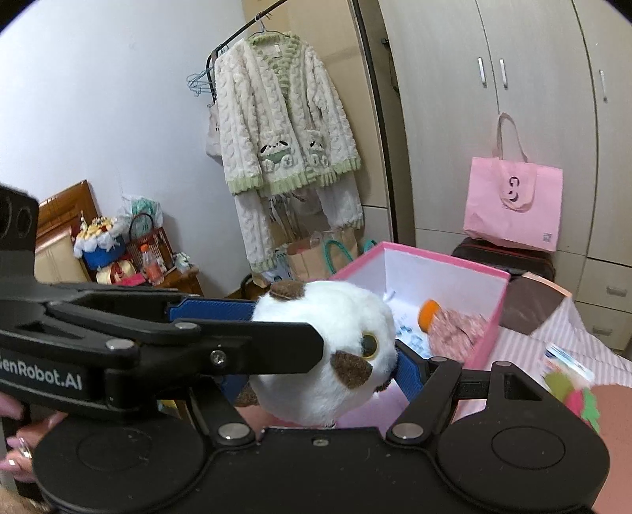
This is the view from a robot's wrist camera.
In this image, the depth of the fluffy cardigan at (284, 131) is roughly 97.8 centimeters.
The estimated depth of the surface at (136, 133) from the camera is 111.0 centimeters.
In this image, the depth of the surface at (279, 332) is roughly 9.8 centimeters.
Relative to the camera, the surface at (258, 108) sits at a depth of 91.3 centimeters.
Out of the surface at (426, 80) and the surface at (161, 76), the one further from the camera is the surface at (161, 76).
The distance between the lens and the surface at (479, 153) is 82.6 centimeters.
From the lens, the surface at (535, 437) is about 4.2 centimeters away.
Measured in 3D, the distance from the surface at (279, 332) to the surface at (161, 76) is 164.2 centimeters.
